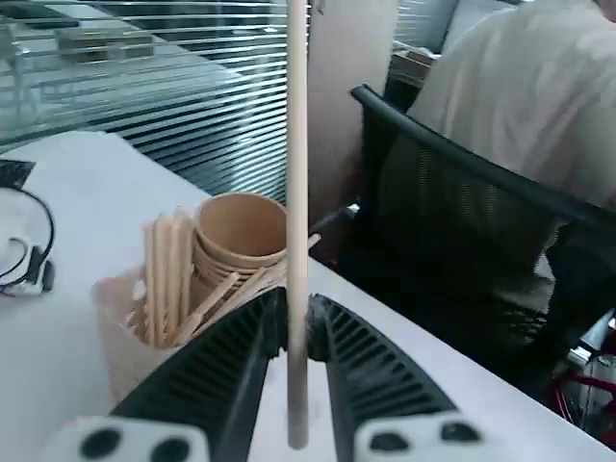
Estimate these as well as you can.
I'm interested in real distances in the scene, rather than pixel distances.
The distance separating point (39,156) and point (38,435) is roughly 16.9 inches.
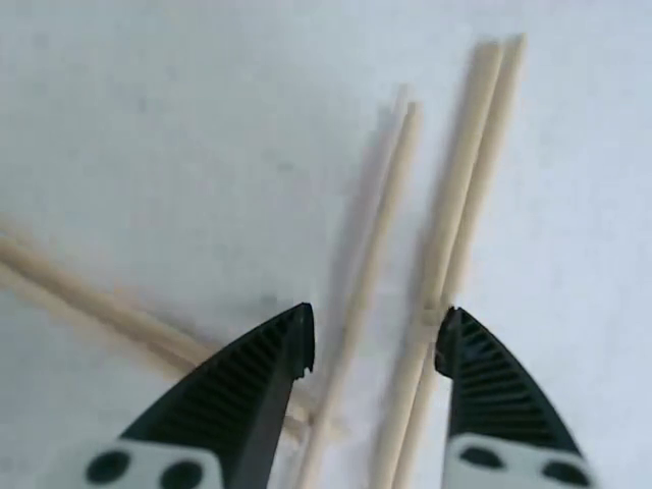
The distance separating point (363,344) and point (49,329) is roughly 3.8 inches.
